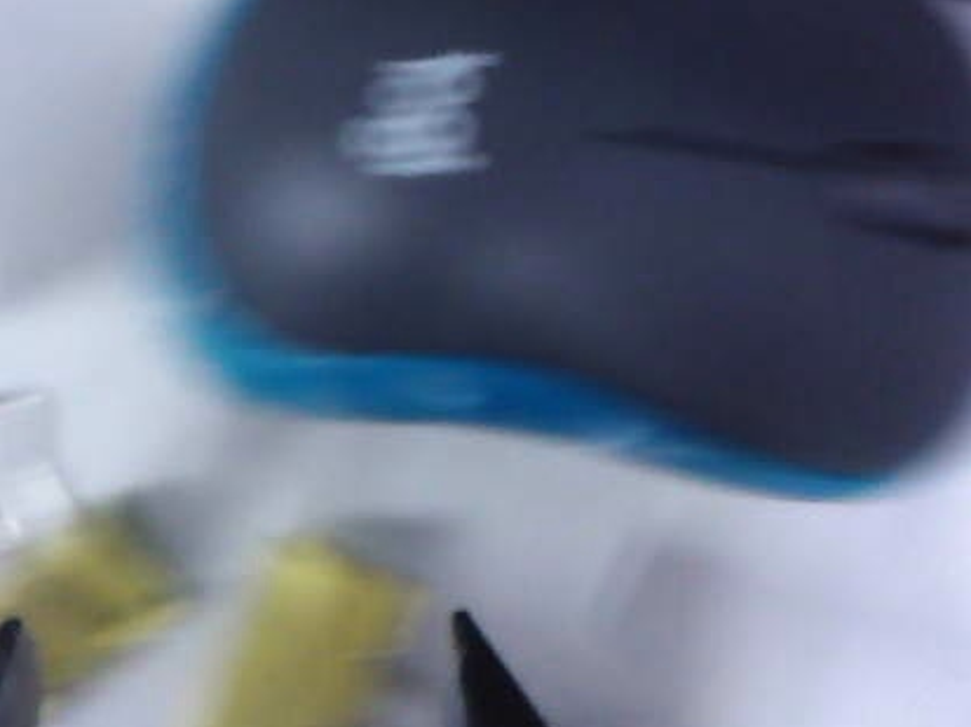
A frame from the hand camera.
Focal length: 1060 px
Measure how far the mouse is from the gripper's fingertips. A rough figure will do. Tell me briefly.
It's 2in.
